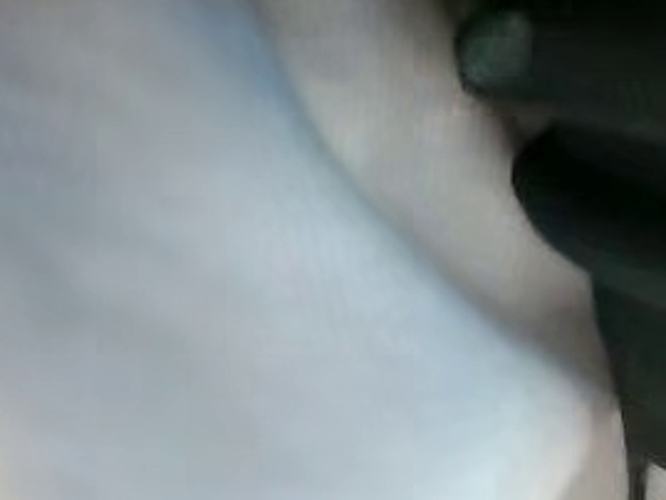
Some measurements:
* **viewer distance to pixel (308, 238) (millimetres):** 85
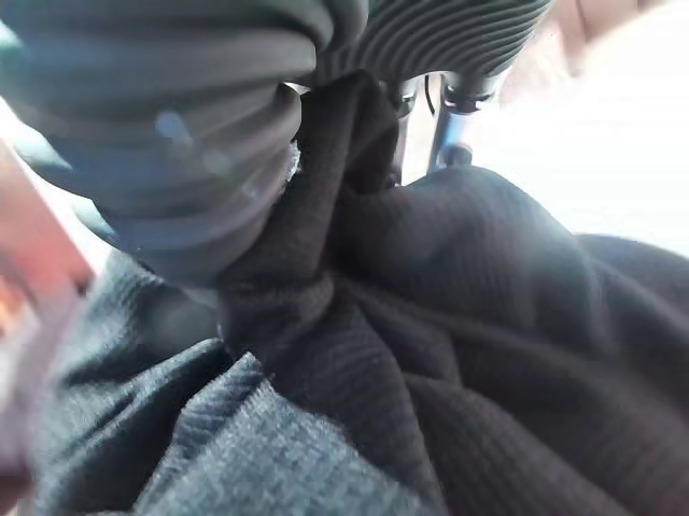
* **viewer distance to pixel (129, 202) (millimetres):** 61
